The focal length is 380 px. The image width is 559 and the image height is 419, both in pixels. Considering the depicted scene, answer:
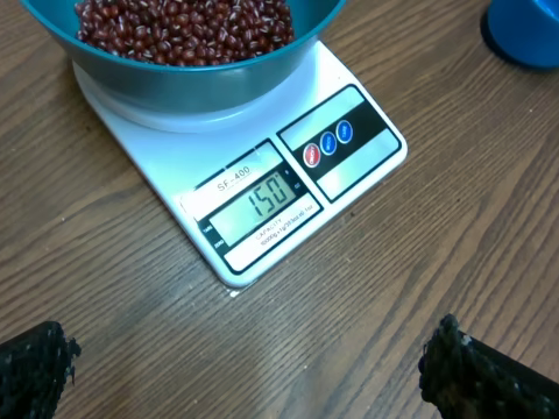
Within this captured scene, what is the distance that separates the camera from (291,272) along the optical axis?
0.231 meters

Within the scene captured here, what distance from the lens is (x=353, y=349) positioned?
0.223 metres

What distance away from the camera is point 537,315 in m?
0.248

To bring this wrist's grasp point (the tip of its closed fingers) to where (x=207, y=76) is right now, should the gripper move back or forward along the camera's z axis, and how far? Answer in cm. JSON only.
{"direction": "forward", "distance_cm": 5.8}

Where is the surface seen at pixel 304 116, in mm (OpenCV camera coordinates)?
(15, -59, 243)

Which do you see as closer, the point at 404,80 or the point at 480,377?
the point at 480,377

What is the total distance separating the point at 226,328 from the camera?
0.214 m

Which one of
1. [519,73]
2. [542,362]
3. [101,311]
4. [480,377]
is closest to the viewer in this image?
[480,377]

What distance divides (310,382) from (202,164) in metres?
0.139

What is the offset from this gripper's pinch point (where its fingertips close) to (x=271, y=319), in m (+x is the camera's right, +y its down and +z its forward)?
(0.003, 0.030, 0.126)

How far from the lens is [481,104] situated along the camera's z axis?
11.70 inches

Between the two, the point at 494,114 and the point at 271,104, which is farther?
the point at 494,114

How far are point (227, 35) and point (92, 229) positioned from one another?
0.453 ft

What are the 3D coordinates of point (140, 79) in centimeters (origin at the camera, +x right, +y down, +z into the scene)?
(-5.9, -5.5, 15.6)

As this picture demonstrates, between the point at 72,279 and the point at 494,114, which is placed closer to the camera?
the point at 72,279

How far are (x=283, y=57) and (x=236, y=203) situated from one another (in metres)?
0.089

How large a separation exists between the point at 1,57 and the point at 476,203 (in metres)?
0.342

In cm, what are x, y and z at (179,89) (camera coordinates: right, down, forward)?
(-4.4, -5.3, 16.3)

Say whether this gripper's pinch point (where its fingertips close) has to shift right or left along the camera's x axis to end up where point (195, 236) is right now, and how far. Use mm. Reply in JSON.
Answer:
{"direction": "left", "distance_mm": 40}

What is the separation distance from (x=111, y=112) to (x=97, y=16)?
0.170ft

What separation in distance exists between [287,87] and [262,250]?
107 mm

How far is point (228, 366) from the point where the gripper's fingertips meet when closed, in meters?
0.127

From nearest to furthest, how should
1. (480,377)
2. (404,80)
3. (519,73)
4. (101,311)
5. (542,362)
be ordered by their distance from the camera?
1. (480,377)
2. (101,311)
3. (542,362)
4. (404,80)
5. (519,73)

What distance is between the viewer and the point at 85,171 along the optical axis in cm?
23.0

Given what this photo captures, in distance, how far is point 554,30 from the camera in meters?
0.276

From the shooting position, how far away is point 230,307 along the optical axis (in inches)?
8.60

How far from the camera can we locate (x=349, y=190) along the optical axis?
240 mm
